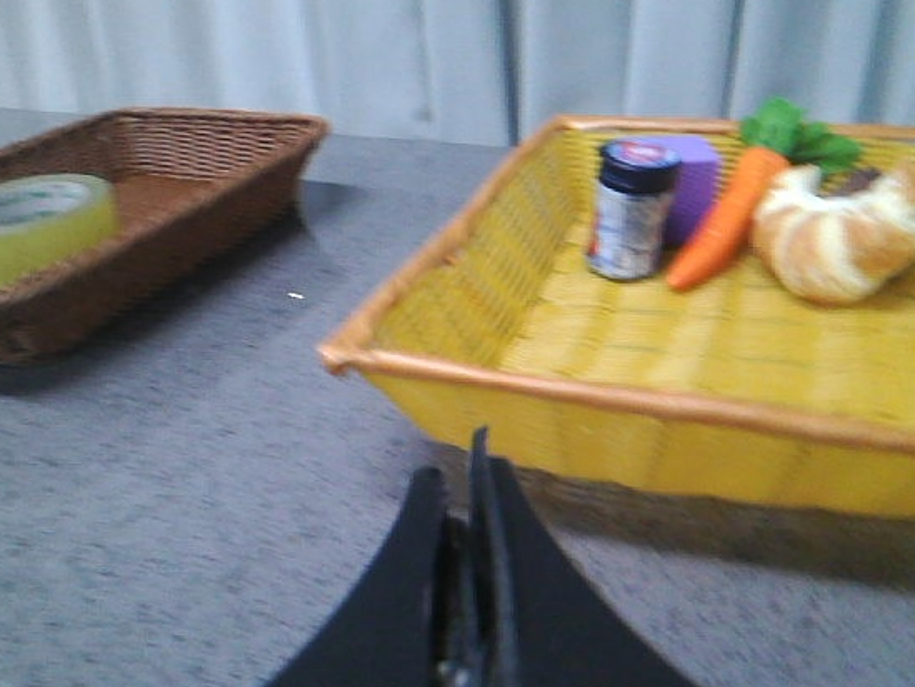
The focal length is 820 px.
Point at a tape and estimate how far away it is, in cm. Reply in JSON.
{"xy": [12, 229], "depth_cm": 50.3}
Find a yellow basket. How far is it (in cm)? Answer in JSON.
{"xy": [530, 322], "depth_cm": 47.8}
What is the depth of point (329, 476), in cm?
38.0
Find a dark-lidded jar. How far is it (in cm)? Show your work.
Pixel: (639, 170)
Edges: (624, 279), (642, 141)
Size in the image = √((642 − 624)² + (279 − 141)²) = 139 px
Actual size ≈ 8.4 cm
Distance from the camera = focal length × actual size ÷ size in the image = 820 × 8.4 ÷ 139 = 49.6 cm
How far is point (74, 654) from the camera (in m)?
0.299
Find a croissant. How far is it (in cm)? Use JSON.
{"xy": [830, 247], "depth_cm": 45.5}
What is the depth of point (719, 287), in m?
0.505
